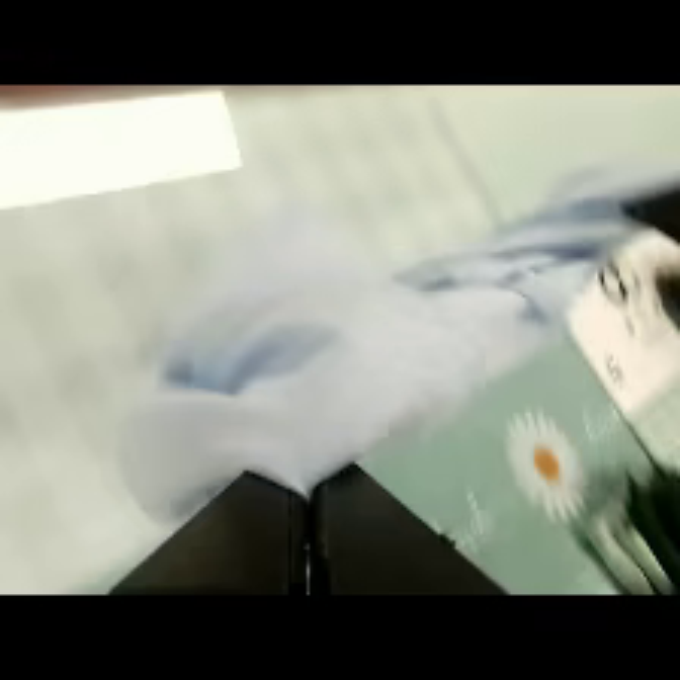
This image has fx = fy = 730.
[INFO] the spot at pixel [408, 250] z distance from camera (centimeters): 84
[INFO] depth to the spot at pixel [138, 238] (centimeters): 65
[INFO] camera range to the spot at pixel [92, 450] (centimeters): 57
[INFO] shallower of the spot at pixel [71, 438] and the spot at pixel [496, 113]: spot at pixel [71, 438]
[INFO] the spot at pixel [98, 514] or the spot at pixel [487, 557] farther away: spot at pixel [487, 557]
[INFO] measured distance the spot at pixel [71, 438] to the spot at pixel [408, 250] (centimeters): 44
